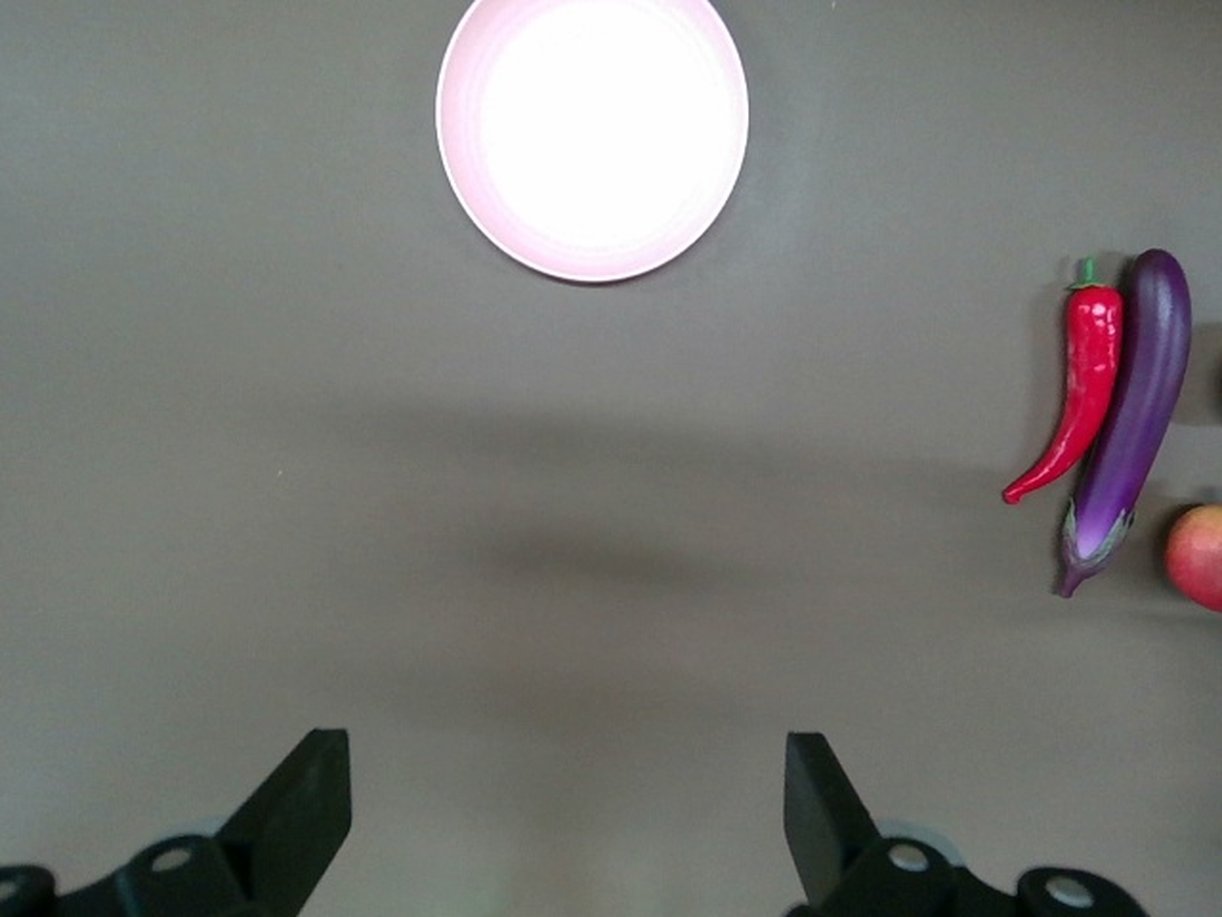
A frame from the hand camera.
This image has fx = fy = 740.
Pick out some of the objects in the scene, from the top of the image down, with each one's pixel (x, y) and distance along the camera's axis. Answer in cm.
- pink plate: [589, 140], 48.2 cm
- red chili pepper: [1093, 312], 49.1 cm
- purple eggplant: [1158, 318], 48.2 cm

